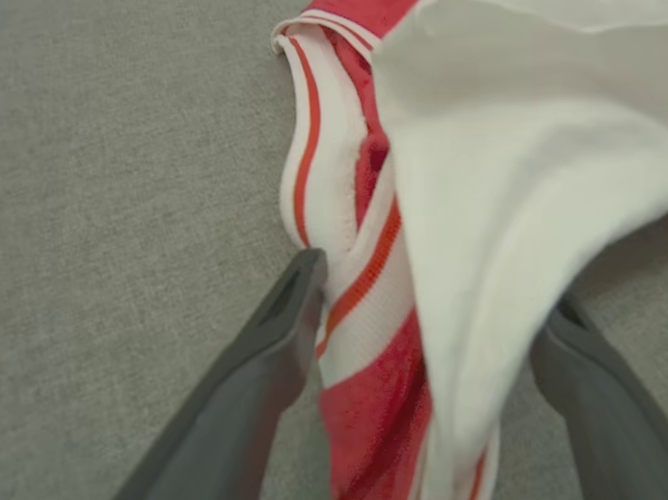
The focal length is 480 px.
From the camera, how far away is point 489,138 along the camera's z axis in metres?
0.093

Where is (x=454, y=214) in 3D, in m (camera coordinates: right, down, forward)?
(0.024, -0.007, 0.090)

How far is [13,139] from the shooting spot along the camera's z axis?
0.619 ft

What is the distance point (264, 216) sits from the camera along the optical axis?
0.155 m

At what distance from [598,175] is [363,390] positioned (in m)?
0.069

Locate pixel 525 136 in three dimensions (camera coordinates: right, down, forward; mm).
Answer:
(39, -23, 91)

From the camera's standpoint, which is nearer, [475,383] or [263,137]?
[475,383]

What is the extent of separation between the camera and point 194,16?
0.241 meters

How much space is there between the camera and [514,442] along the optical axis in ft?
0.370

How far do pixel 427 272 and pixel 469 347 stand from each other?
0.051 ft

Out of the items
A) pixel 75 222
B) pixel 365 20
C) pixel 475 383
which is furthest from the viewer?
pixel 365 20

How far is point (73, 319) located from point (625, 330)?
0.507 feet

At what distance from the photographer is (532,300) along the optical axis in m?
0.083

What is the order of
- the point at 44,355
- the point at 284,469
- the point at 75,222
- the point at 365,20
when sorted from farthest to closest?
1. the point at 365,20
2. the point at 75,222
3. the point at 44,355
4. the point at 284,469

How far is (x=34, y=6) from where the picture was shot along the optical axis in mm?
270

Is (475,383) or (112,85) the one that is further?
(112,85)

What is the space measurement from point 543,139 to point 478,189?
18mm

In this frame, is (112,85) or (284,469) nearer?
(284,469)

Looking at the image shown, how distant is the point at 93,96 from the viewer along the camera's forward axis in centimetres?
20.2

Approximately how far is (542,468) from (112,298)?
0.405ft

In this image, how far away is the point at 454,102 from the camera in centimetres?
9.7

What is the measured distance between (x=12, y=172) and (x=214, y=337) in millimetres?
103

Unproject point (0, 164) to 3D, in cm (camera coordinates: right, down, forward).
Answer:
(-11.6, -3.0, 18.1)
